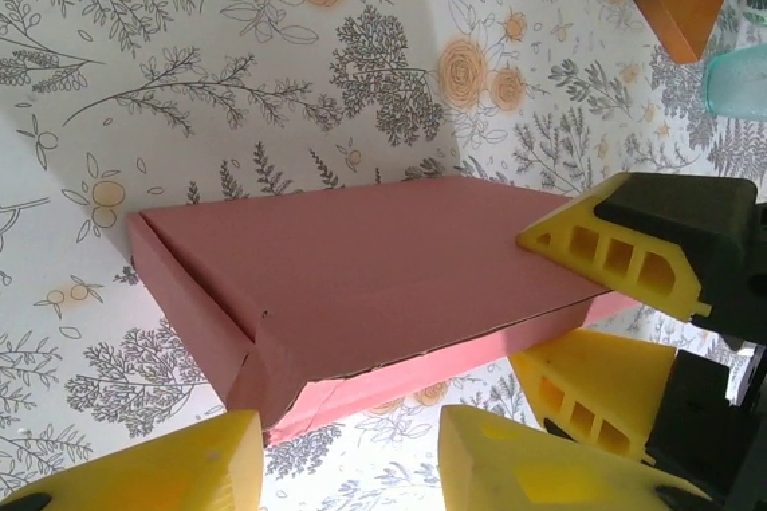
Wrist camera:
Input: What lateral offset separates the paper box @ (327, 305) from the gripper's fingertips?
Output: Left: 0.2 in.
Input: How much more forward travel do the fingers need to be level with the paper box @ (327, 305)?
Output: Around 1.9 in.
